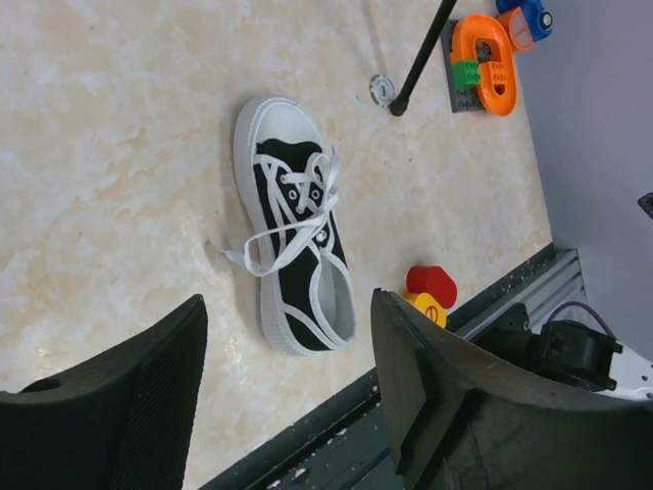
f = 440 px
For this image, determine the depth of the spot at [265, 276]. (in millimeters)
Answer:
About 402 mm.
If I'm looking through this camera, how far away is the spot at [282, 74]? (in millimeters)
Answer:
About 452 mm.
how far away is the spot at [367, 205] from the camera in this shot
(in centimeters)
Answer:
About 52.2 cm.
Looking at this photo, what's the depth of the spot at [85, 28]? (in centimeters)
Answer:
About 33.6 cm.
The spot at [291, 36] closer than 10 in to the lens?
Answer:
No.
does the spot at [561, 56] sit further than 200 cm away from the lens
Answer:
No.
